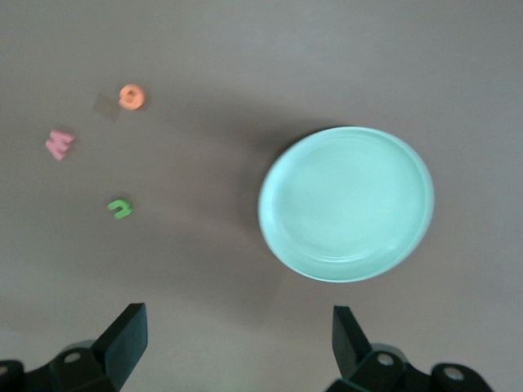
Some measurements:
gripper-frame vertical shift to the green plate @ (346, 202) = 2.8 cm up
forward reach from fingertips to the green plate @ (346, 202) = 22.8 cm
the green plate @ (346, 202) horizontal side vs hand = Right
